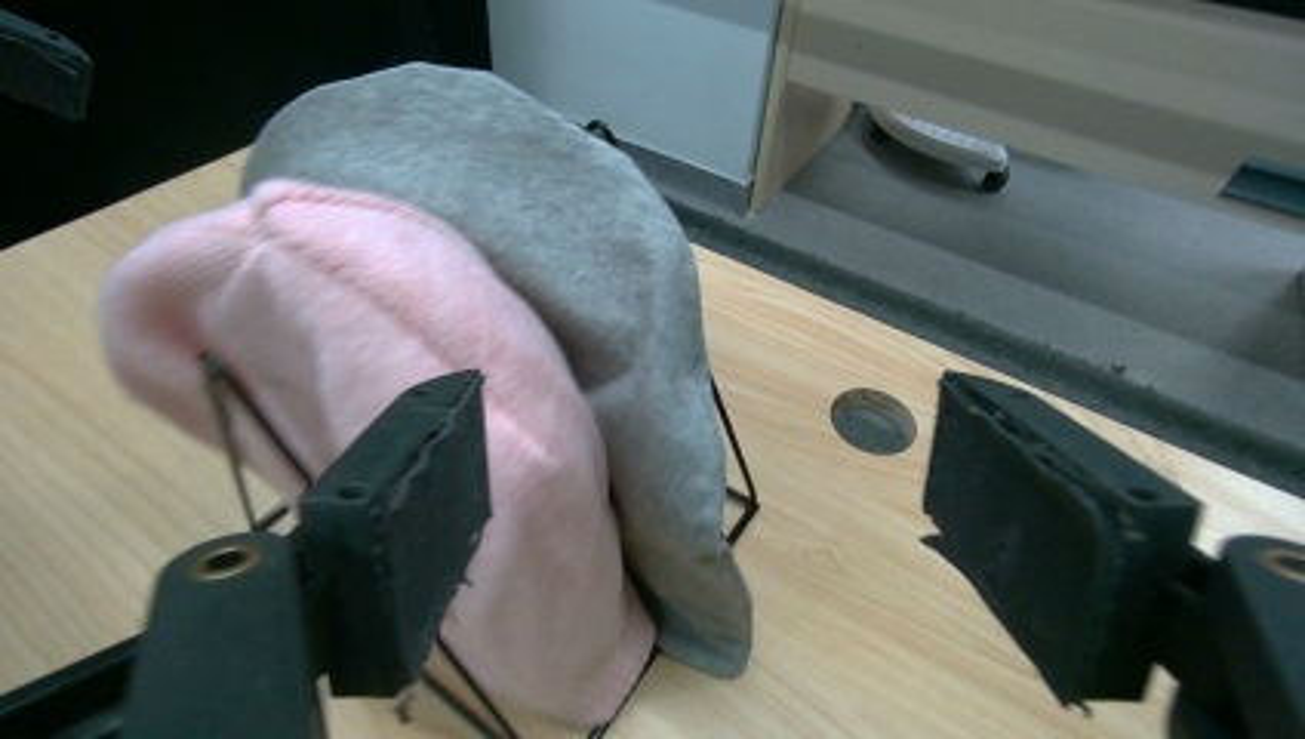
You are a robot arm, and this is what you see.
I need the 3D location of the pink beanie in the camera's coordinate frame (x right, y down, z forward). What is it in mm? -68, -7, 152
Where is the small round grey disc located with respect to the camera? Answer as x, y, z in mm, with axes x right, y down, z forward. 131, 30, 396
